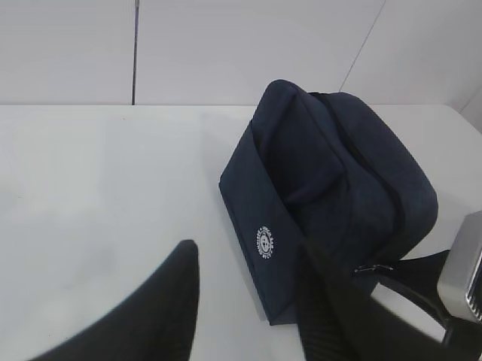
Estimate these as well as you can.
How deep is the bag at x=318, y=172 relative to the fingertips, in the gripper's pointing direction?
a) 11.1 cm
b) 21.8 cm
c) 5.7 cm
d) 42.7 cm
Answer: b)
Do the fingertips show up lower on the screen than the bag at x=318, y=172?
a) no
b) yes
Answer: b)
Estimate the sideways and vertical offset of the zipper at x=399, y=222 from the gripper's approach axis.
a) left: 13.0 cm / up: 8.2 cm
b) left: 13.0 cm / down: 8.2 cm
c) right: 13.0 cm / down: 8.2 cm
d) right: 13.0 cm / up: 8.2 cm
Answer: c)
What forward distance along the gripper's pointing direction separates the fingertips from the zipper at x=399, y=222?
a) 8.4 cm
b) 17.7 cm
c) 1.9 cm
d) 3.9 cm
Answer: b)
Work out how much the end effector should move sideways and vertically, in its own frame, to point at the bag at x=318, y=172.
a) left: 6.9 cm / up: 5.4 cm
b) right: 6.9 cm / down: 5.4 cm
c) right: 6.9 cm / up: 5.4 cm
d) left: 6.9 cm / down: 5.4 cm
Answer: b)
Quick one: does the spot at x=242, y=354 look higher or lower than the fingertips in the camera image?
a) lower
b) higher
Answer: a)
